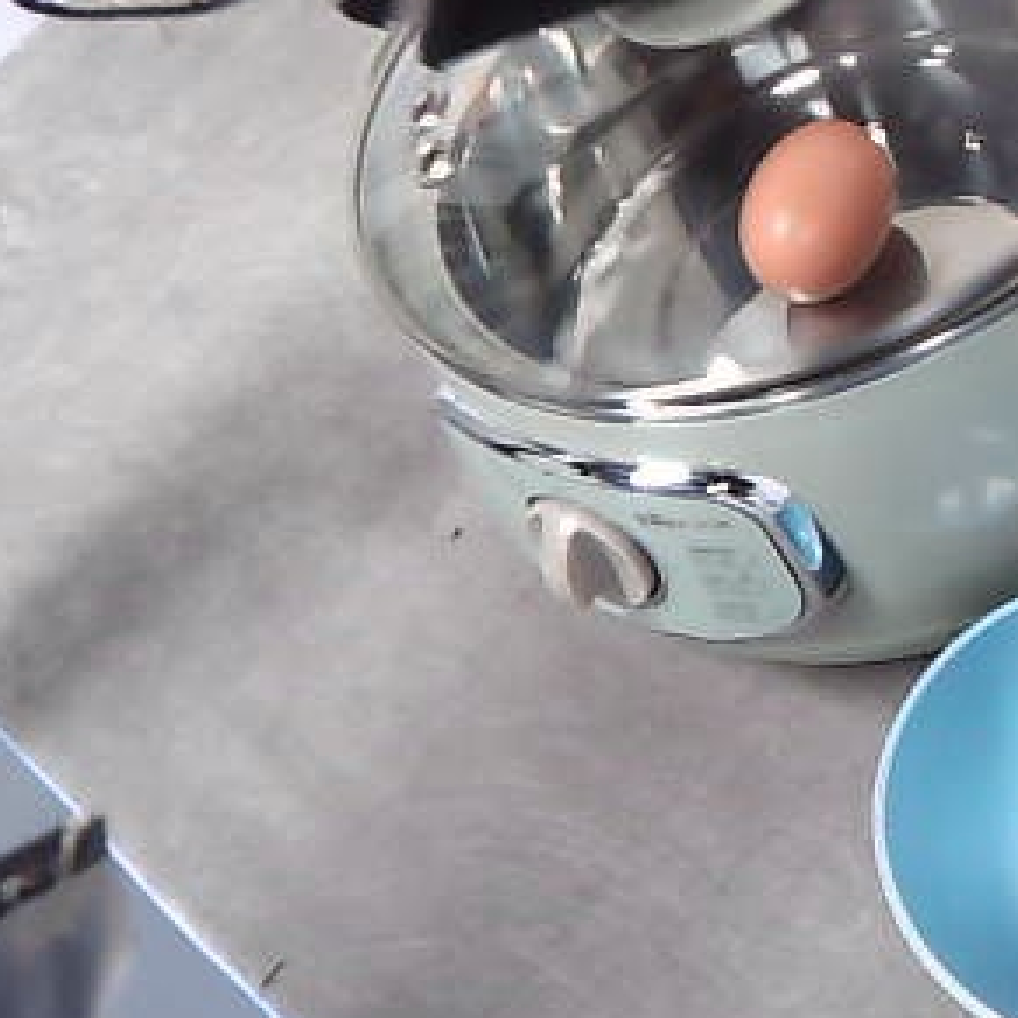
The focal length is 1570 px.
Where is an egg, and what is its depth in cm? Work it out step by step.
Position in the image: (827, 190)
Endpoints: (776, 292), (859, 126)
Apparent span = sqrt((859 - 776)^2 + (292 - 126)^2) = 186 px
Real span ≈ 5.3 cm
Distance from the camera = focal length * real span / apparent span = 1570 * 5.3 / 186 = 44.7 cm
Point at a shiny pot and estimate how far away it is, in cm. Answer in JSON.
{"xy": [739, 470], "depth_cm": 36.9}
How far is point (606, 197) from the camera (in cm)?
50.8
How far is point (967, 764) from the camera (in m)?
0.404
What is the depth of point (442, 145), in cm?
45.2
